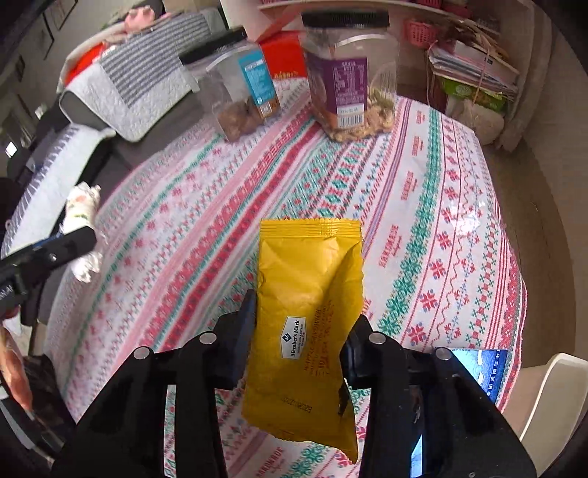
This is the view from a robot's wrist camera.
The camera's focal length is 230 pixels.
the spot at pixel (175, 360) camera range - 7 centimeters.
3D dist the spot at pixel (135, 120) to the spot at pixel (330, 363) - 79 centimeters.
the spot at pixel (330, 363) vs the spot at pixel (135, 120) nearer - The spot at pixel (330, 363).
